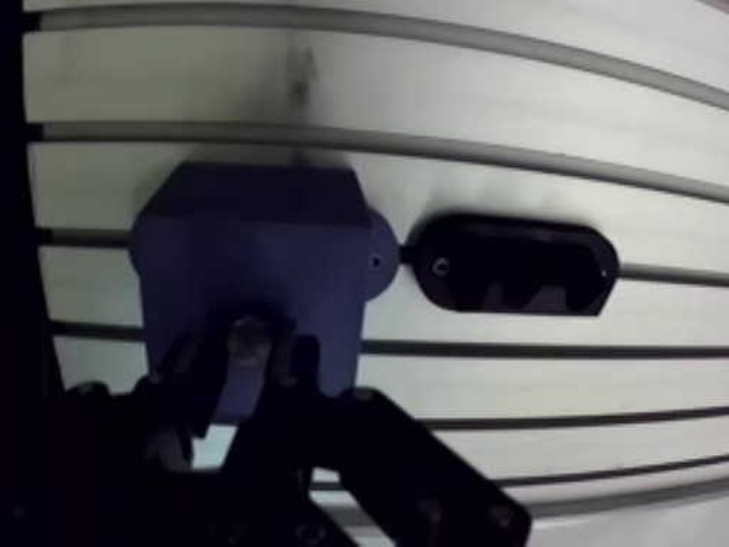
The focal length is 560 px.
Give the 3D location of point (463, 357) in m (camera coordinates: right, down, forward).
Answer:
(0.051, 0.043, 0.282)

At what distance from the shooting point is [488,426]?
308 mm

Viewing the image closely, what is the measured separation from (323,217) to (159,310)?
6.1cm

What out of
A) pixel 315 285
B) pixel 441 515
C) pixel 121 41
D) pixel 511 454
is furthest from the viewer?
pixel 511 454

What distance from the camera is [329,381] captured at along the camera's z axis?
190 millimetres

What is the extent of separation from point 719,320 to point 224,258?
292mm

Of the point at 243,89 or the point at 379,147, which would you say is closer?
the point at 243,89

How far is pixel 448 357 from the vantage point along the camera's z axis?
0.28 metres

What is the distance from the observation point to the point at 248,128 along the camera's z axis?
0.743 feet

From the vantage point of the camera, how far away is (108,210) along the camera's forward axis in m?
0.23

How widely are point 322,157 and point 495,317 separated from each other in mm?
117

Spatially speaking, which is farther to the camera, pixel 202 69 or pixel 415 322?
pixel 415 322

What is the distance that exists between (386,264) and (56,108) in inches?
6.34

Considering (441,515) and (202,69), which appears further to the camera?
(202,69)

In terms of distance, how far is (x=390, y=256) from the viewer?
0.784 ft

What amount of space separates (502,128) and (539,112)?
0.73 inches

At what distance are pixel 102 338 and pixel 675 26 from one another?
32.0 cm

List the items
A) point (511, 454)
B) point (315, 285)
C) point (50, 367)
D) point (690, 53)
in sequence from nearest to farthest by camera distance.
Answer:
point (315, 285) → point (690, 53) → point (50, 367) → point (511, 454)

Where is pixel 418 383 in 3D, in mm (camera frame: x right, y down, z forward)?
(28, 57, 286)

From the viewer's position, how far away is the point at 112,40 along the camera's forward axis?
0.20 metres

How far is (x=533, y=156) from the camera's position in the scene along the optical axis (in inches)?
9.67

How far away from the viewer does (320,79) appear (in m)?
0.22

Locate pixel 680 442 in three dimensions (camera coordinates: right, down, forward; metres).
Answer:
(0.224, 0.118, 0.335)
